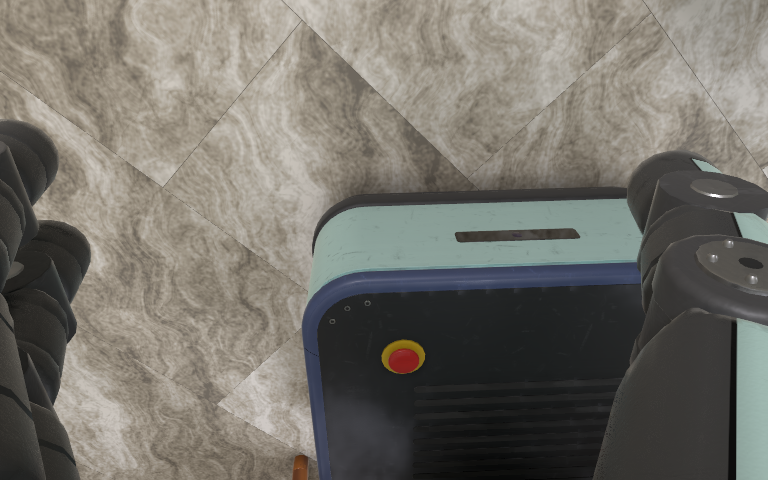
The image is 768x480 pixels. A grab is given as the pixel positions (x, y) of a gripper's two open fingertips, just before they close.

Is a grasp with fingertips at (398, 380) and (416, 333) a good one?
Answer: Yes

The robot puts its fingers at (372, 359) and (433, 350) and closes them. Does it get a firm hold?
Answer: Yes

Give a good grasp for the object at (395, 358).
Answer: [[378, 359], [427, 354]]

